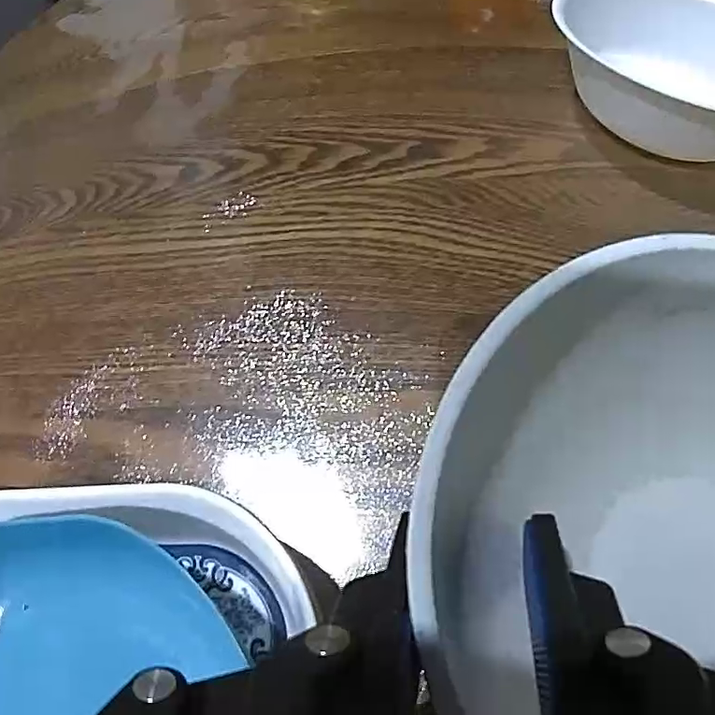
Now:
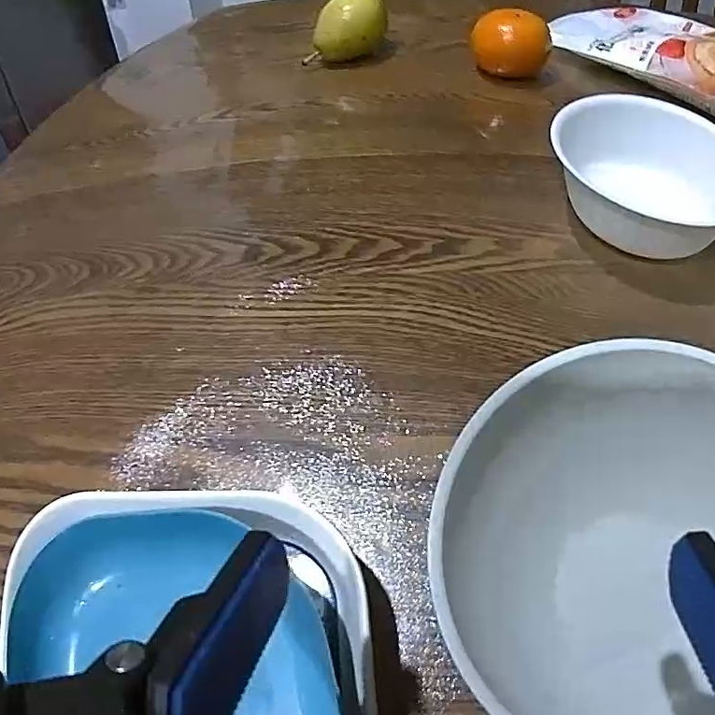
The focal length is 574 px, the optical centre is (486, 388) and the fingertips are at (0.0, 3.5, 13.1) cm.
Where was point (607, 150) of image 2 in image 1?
[621, 33]
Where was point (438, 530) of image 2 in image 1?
[425, 515]
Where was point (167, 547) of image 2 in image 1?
[68, 559]
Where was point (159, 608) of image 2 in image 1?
[70, 635]
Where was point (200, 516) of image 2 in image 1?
[92, 522]
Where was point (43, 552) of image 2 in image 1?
out of view
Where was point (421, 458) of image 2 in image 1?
[394, 422]
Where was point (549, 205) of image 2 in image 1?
[552, 100]
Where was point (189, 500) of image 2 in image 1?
[89, 499]
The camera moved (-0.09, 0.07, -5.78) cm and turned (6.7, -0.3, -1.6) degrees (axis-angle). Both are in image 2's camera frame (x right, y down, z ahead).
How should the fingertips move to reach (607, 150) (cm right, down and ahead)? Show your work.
In image 1: (621, 33)
Lens distortion: too large to triangulate
Depth: about 30.8 cm
Right of the camera: about 7.0 cm
Down from the camera: about -13.8 cm
From the fingertips = (right, down, depth) - fingertips = (7.0, -13.8, 30.8) - (0.0, 3.5, 13.1) = (7.0, -17.3, 17.7) cm
Is that point where the fingertips would close? no
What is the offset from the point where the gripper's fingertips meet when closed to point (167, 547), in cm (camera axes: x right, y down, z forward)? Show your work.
In image 1: (68, 559)
Lens distortion: too large to triangulate
Depth: about 16.9 cm
Right of the camera: about -10.9 cm
Down from the camera: about 5.4 cm
From the fingertips = (right, down, depth) - fingertips = (-10.9, 5.4, 16.9) - (0.0, 3.5, 13.1) = (-10.9, 1.9, 3.8) cm
Is that point where the fingertips would close? no
